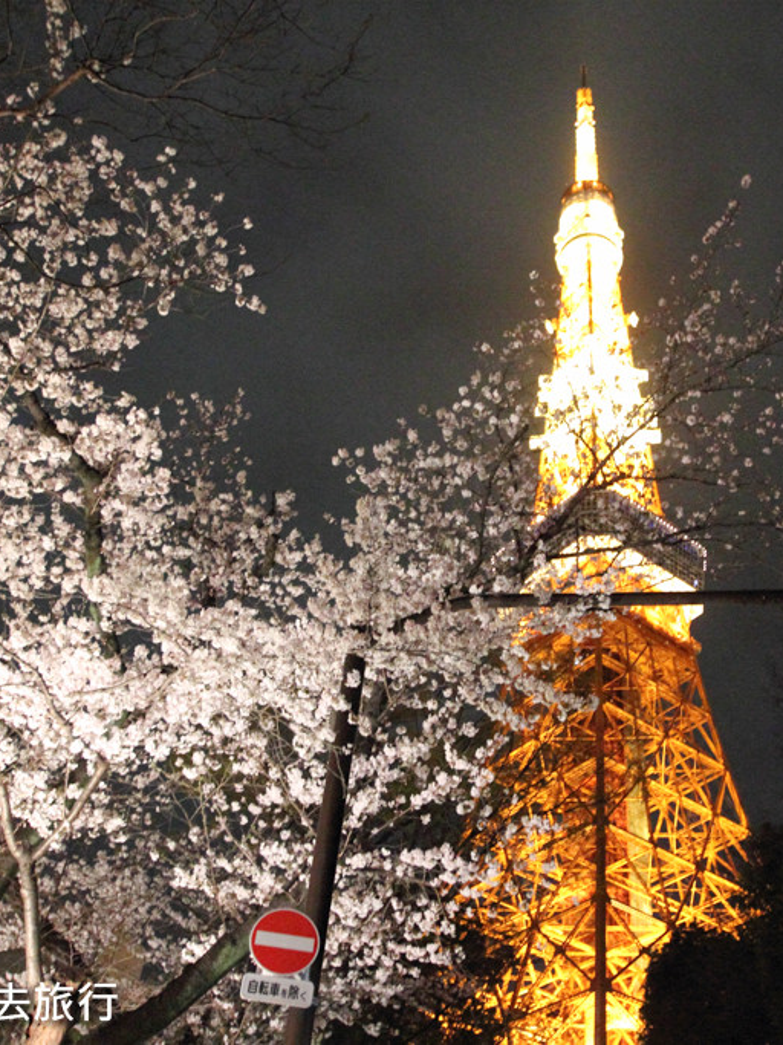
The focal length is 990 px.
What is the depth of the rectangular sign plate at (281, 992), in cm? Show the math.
Edges: (240, 987), (314, 993)
Real size: about 32.6 cm
Size in pixels = sqrt((314 - 240)^2 + (993 - 987)^2) = 74 px
Depth = focal length * real size / size in pixels = 990 * 32.6 / 74 = 436.1 cm
